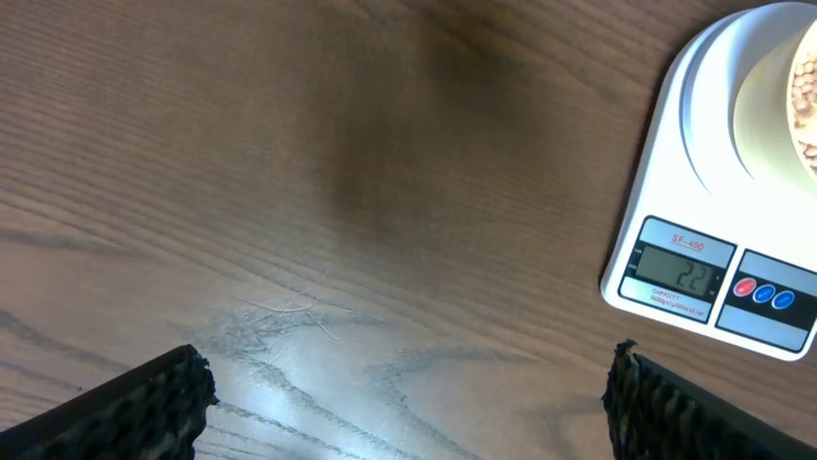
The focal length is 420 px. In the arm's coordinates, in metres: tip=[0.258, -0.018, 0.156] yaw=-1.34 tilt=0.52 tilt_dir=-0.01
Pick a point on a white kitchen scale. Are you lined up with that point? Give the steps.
White kitchen scale: at (712, 266)
Going straight down, the gripper lands at: (375, 296)
Offset right in the image ≈ 0.216 m
Offset up in the image ≈ 0.020 m
Image right, in the arm's axes = (cos(yaw), sin(yaw)) = (cos(-1.34), sin(-1.34)) = (0.229, -0.973)
Image up, in the arm's axes = (-sin(yaw), cos(yaw)) = (0.973, 0.229)
Move = offset right × image right + offset up × image up = 0.216 × (0.229, -0.973) + 0.020 × (0.973, 0.229) = (0.069, -0.206) m
Goal = tip + move = (0.258, -0.018) + (0.069, -0.206) = (0.327, -0.224) m
Length of the move = √(0.069² + (-0.206)²) = 0.217 m
Lined up (within 0.02 m)? 0.217 ≥ 0.02, so no
